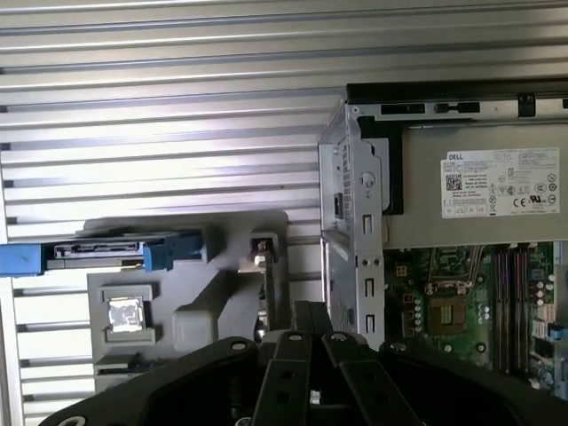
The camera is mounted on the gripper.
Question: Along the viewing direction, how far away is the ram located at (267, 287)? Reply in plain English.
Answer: The camera's distance to the ram located at (267, 287) comes out to 30.3cm.

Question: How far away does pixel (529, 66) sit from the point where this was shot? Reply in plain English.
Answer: The distance from the camera to pixel (529, 66) is 37.2cm.

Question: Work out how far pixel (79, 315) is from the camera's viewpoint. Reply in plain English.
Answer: The range from the camera to pixel (79, 315) is 38.3cm.

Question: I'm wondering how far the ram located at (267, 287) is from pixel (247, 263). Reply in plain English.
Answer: Between pixel (247, 263) and the ram located at (267, 287), the distance is 7.6cm.

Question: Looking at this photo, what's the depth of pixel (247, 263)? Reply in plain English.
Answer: The z-distance from the camera to pixel (247, 263) is 37.4cm.

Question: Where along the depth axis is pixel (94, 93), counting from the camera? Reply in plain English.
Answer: The depth at pixel (94, 93) is 37.1cm.

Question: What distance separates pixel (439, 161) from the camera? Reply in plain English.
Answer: The camera's distance to pixel (439, 161) comes out to 22.2cm.

